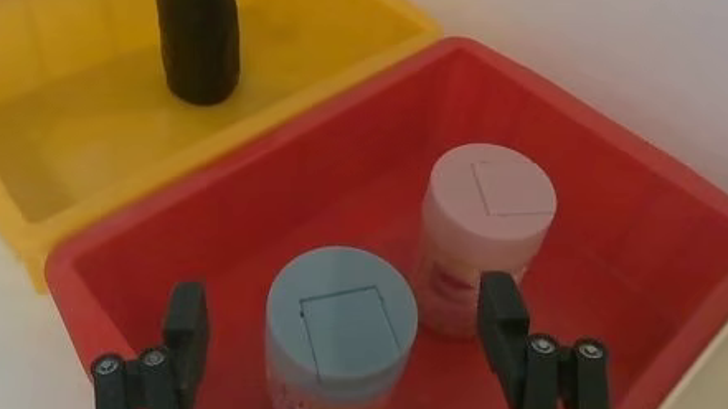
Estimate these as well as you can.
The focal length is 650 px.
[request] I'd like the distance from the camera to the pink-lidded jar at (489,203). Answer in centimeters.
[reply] 24.4 centimeters
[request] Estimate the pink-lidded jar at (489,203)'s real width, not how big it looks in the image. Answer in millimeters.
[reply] 44 millimeters
